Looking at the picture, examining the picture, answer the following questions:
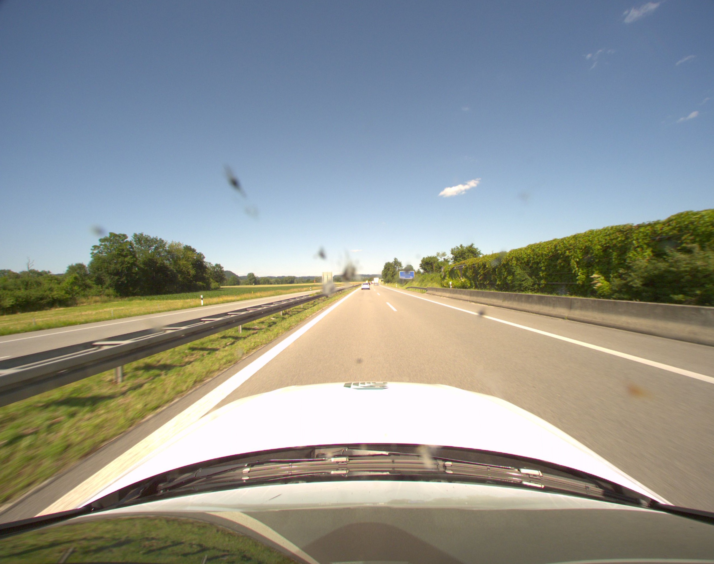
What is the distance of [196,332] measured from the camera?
5487mm

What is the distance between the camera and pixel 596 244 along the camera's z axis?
1091 cm

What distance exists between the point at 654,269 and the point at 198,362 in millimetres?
12857

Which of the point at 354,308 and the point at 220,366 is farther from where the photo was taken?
the point at 354,308

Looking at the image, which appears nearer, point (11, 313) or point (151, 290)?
point (11, 313)

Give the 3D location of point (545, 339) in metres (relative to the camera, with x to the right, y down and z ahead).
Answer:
(4.70, 1.49, 6.86)

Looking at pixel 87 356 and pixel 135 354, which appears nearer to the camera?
pixel 87 356

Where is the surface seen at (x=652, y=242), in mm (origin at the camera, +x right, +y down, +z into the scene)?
(9787, -1255, 9002)

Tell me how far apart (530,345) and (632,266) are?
6356 millimetres

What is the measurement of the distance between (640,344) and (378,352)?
6144 millimetres

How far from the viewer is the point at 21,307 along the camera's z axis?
37.9 metres

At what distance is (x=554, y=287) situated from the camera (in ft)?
46.5

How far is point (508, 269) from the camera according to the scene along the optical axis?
18225 millimetres

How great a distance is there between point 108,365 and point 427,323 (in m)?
8.34

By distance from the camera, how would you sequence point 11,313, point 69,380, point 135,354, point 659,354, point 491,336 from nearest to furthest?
1. point 69,380
2. point 135,354
3. point 659,354
4. point 491,336
5. point 11,313

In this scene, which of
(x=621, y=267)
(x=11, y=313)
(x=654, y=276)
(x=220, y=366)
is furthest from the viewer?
(x=11, y=313)

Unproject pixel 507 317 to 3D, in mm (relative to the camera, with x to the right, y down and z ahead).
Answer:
(5984, 1514, 10956)

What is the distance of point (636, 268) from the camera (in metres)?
9.00

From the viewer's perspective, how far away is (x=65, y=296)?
45.7 metres

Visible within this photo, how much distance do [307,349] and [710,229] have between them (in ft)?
36.8

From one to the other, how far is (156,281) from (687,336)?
95268mm

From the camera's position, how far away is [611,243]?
1032cm

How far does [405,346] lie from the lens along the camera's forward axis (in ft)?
20.2
